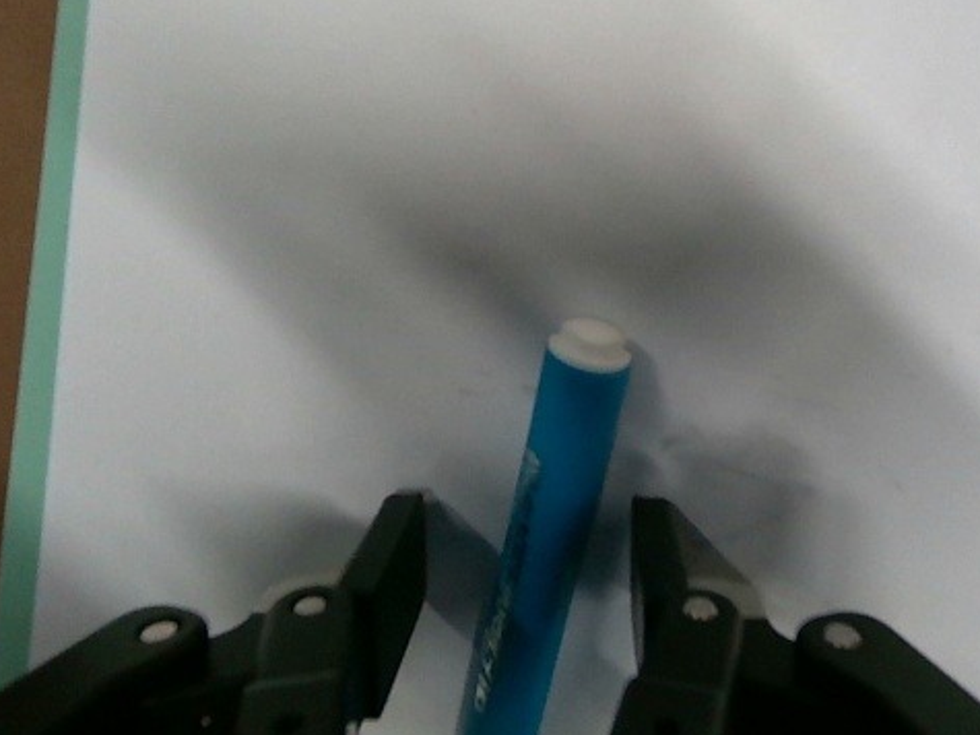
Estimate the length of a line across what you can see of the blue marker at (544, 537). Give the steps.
Real span ≈ 1.5 cm
Opposite edges: (507, 528), (587, 548)
Span in pixels = √((587 − 507)² + (548 − 528)²) = 82 px
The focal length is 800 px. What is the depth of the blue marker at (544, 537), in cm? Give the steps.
Depth = focal length × real span ÷ span in pixels = 800 × 1.5 ÷ 82 = 14.6 cm
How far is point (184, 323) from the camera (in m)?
0.155
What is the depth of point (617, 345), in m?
0.146
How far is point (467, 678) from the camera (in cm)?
16.4
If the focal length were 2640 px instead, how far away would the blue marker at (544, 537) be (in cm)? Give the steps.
Depth = focal length × real span ÷ span in pixels = 2640 × 1.5 ÷ 82 = 48.3 cm
